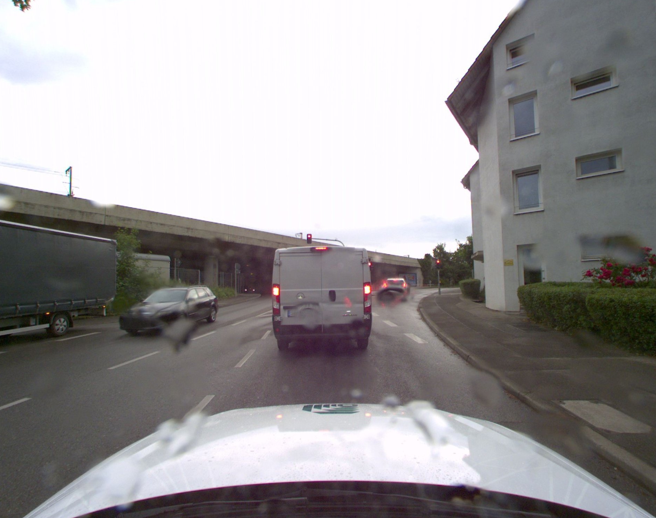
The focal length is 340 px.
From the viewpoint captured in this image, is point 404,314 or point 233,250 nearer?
point 404,314

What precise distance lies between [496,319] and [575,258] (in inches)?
138

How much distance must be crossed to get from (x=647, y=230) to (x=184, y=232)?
3149 centimetres

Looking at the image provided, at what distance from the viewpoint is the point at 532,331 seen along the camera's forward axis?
826 centimetres

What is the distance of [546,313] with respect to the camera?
8.91 metres

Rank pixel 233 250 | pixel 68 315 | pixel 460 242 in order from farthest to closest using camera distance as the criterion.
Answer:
pixel 233 250, pixel 460 242, pixel 68 315

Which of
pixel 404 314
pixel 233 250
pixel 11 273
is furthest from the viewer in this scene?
pixel 233 250

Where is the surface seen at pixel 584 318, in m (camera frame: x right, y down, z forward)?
(5.39, 1.24, 7.09)

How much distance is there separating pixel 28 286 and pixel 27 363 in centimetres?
357

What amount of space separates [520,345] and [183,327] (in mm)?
9738

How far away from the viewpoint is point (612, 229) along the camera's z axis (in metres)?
10.7

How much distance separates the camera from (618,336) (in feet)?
20.5

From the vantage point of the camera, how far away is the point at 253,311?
17530 mm

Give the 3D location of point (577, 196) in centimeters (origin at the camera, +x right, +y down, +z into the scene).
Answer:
(826, -203, 1138)

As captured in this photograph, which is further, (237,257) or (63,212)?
(237,257)

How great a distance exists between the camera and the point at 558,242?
11.6 meters

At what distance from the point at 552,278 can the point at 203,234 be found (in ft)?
96.9

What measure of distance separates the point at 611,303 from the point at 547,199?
6.87 m

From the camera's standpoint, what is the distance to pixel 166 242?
3291cm

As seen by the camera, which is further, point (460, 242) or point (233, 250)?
point (233, 250)

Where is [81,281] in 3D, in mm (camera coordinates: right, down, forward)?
(-8152, 771, 11067)

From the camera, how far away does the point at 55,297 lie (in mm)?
10091

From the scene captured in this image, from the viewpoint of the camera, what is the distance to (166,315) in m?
10.5
